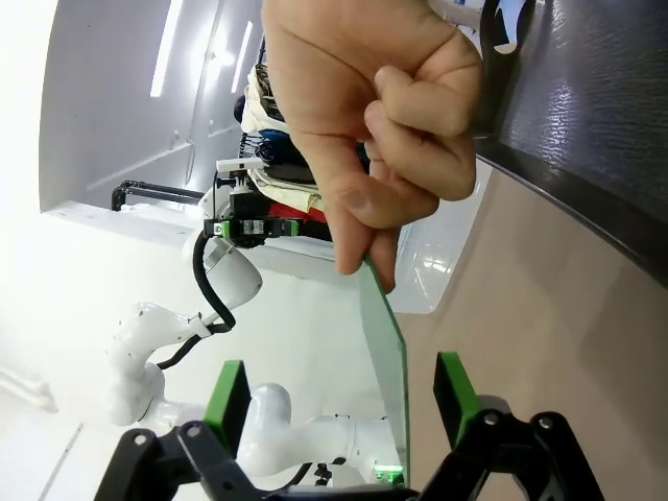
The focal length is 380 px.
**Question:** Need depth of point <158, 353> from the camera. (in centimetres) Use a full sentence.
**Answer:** Seen from the camera, point <158, 353> lies at a depth of 204.2 cm.

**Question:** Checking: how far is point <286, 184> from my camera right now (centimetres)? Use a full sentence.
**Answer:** Relative to the camera, point <286, 184> sits at a depth of 173.8 cm.

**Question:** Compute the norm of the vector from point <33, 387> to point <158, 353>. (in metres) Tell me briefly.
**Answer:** Point <33, 387> and point <158, 353> sit about 1.443 m from each other.

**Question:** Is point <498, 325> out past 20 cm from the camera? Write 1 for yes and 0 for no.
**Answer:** 1

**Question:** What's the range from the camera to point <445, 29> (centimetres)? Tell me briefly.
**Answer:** The camera sees point <445, 29> at a depth of 13.6 cm.

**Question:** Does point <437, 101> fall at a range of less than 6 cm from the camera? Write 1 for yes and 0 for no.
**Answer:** 0

